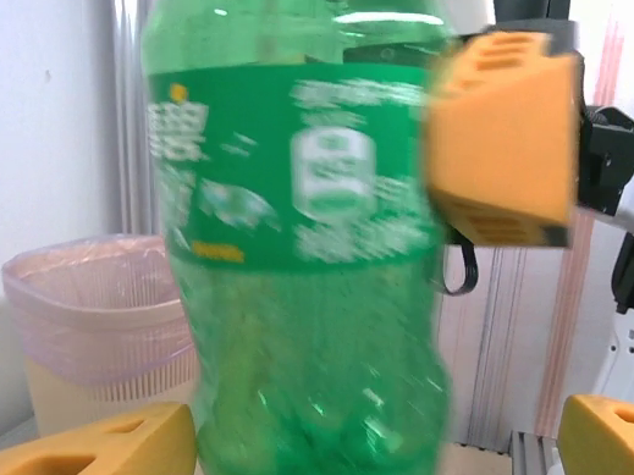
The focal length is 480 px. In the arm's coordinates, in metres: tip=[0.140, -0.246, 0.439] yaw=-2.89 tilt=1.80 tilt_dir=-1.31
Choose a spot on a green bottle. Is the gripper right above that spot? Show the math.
Green bottle: at (303, 51)
Where the gripper would land: (374, 418)
Offset right in the image ≈ -0.016 m
Offset up in the image ≈ -0.001 m
Image right, in the arm's axes = (cos(yaw), sin(yaw)) = (cos(-2.89), sin(-2.89)) = (-0.969, -0.249)
Image up, in the arm's axes = (-sin(yaw), cos(yaw)) = (0.249, -0.969)
Move = offset right × image right + offset up × image up = -0.016 × (-0.969, -0.249) + (-0.001) × (0.249, -0.969) = (0.015, 0.005) m
New position = tip + move = (0.140, -0.246) + (0.015, 0.005) = (0.155, -0.241) m
Distance to move = √(0.015² + 0.005²) = 0.016 m
Lined up (within 0.02 m)? 0.016 < 0.02, so yes
